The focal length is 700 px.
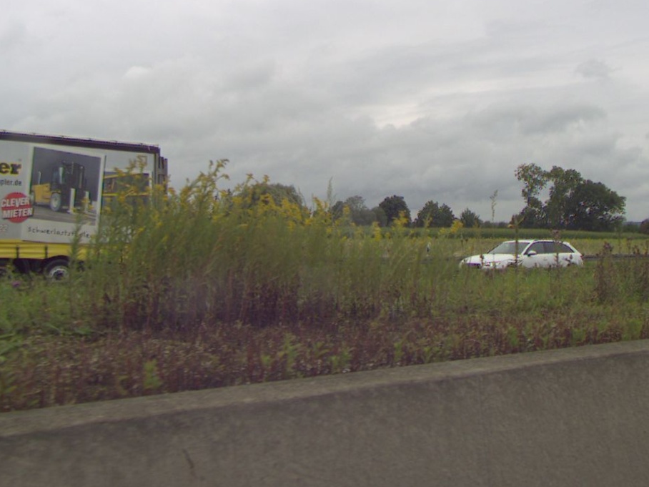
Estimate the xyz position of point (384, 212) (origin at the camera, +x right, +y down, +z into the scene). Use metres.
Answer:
(0.41, -0.21, 4.97)

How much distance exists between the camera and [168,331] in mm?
3641

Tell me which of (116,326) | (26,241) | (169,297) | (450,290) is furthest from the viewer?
(26,241)

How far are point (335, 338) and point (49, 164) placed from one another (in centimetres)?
1529

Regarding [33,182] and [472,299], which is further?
[33,182]

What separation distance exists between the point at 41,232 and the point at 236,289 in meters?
14.4

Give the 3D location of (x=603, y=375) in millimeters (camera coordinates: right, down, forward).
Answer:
(1225, 554, 3209)

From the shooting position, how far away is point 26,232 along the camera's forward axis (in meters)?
16.8

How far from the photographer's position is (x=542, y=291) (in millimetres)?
5655

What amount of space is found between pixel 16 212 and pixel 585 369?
1601 cm

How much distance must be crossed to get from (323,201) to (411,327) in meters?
1.84

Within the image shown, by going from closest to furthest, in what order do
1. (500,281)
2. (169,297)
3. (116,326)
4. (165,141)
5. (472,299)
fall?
(116,326) < (169,297) < (472,299) < (500,281) < (165,141)

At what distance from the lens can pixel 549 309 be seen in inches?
195

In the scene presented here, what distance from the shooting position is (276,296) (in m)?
4.46

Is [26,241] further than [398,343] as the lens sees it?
Yes

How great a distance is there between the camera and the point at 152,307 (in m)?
3.87

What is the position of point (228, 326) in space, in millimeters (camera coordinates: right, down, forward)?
(-507, 416, 3676)

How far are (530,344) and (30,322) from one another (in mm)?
2482

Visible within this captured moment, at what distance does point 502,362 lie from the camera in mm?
2904

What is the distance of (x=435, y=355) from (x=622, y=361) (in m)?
0.88

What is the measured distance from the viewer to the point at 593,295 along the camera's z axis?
5.72 m

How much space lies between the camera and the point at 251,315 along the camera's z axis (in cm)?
410

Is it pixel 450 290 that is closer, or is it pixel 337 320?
pixel 337 320
